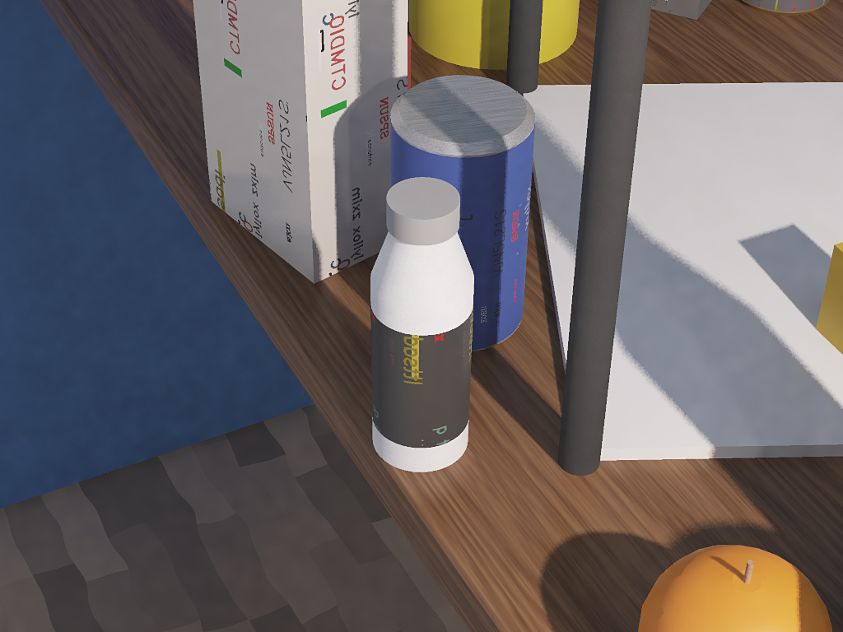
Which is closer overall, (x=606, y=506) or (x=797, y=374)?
(x=606, y=506)

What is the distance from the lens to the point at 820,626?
1.893 feet

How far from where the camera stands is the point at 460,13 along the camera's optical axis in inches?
38.07

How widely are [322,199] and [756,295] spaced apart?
0.224 m

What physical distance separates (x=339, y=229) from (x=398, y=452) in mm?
148

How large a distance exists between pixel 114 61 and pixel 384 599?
877mm

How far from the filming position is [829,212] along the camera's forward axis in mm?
858

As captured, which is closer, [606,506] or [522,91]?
[606,506]

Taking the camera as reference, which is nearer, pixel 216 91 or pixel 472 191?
pixel 472 191

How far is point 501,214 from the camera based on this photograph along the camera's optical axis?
0.725m

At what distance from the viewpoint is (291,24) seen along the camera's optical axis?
0.730m

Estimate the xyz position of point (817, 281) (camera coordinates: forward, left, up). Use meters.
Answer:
(0.812, -0.202, 0.018)

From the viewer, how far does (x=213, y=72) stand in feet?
2.654

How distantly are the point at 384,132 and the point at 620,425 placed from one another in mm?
191

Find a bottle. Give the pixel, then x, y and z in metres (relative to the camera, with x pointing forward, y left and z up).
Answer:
(421, 329), at (0.661, 0.000, -0.006)

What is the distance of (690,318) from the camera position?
78.7 cm

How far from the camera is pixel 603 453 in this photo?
717mm

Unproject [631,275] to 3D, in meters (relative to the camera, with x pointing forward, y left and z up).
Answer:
(0.814, -0.107, 0.021)
